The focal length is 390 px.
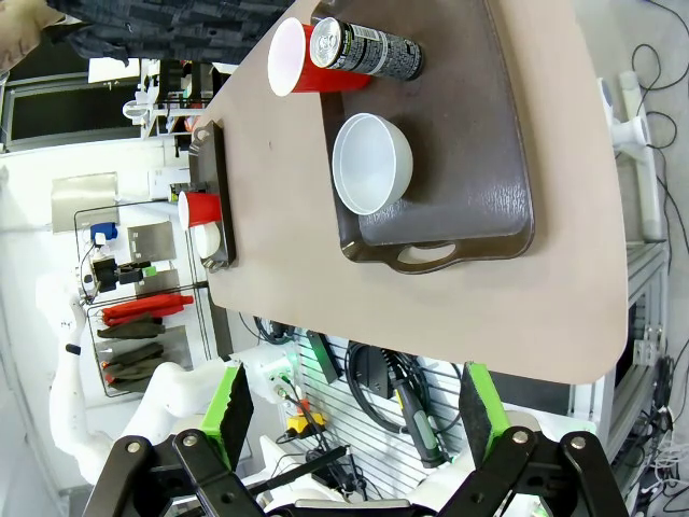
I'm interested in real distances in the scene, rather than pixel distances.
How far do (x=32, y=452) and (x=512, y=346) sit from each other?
5133 mm

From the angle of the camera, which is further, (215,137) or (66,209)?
(66,209)

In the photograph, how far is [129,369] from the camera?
12.666 feet

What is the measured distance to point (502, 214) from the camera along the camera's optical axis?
35.4cm

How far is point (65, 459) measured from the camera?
11.359ft

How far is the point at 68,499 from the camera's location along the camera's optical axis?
330.4 cm

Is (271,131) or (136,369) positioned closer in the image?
(271,131)

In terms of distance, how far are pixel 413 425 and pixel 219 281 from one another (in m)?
0.735

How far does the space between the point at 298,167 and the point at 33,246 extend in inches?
173.00

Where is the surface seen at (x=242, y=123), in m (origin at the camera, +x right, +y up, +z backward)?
(-0.234, 0.325, -0.830)

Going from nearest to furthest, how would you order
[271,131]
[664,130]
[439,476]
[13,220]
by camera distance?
[439,476] → [271,131] → [664,130] → [13,220]

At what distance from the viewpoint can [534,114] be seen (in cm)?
30.5

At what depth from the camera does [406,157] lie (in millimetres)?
393

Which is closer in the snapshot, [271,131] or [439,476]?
[439,476]

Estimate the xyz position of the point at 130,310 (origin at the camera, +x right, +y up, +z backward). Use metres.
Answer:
(-2.377, -0.494, -3.865)

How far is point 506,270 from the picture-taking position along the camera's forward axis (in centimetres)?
36.2

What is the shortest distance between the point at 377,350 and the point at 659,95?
1129mm

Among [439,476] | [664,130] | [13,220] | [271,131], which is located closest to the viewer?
[439,476]

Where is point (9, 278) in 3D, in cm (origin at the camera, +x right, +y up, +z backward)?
(-379.7, -13.8, -323.2)

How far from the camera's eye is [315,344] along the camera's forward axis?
0.982 meters

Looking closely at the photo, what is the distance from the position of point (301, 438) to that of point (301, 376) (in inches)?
7.16

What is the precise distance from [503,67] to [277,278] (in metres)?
0.601

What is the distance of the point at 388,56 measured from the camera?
357mm
